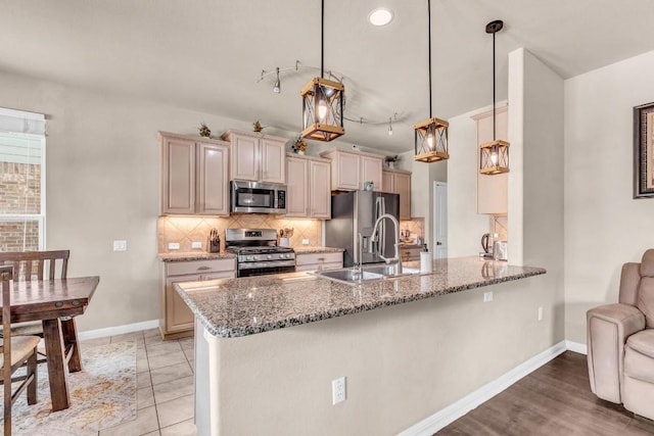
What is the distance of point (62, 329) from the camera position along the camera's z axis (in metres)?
2.73

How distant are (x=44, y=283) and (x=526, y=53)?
14.3 feet

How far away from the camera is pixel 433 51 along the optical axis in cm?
268

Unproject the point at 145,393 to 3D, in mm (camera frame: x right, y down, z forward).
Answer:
(-1361, 1319, 2400)

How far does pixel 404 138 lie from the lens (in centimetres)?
520

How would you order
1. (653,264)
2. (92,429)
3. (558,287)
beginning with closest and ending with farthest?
1. (92,429)
2. (653,264)
3. (558,287)

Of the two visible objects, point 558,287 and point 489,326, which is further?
point 558,287

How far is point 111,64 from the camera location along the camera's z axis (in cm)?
293

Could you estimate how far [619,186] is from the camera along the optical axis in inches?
113

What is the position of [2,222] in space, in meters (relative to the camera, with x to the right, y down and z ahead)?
(-3.20, 0.04, 3.15)

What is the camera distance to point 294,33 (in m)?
2.44

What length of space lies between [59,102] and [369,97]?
3321 millimetres

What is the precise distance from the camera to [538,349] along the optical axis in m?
2.81

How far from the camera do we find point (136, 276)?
3.78 m

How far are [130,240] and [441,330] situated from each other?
351cm

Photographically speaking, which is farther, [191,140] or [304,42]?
[191,140]

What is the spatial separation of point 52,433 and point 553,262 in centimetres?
407

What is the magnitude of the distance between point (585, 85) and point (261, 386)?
12.7ft

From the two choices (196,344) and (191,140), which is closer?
(196,344)

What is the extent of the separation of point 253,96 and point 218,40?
107cm

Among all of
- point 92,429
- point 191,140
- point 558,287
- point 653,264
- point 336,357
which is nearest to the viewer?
point 336,357

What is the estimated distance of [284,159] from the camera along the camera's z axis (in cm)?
435

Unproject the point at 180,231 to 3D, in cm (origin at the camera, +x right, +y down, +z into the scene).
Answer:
(-183, 17, 400)
